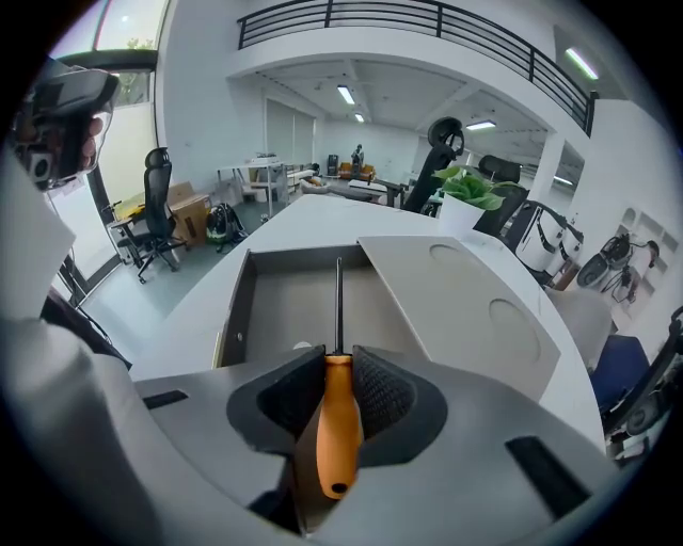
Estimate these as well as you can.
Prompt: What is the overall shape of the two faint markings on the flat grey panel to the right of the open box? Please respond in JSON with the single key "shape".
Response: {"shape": "circular"}

Prompt: Which one is more in the foreground, point 345,408 or point 227,179? Answer in JSON.
Response: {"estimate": "point 345,408"}

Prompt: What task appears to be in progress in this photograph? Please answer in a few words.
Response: Placing or retrieving a screwdriver

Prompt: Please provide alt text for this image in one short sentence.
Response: A gripper holds an orange-handled tool over a box on a white table in a bright, spacious office.

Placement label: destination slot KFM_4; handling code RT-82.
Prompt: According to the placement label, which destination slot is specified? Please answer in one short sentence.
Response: The specified destination slot is KFM_4.

Prompt: From the camera's viewpoint, is the white table @ 311,219 closer in than the open container @ 240,310? Answer in JSON.
Response: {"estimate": false}

